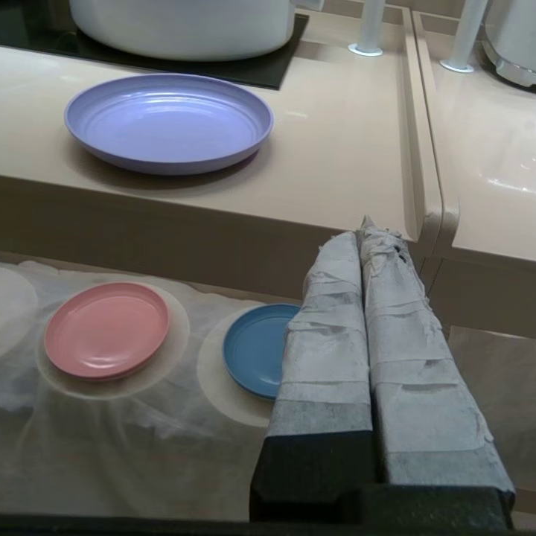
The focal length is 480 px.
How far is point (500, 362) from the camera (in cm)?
67.4
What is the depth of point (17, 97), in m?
0.508
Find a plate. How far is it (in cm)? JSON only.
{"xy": [169, 120], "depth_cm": 50.9}
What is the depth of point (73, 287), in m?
0.859
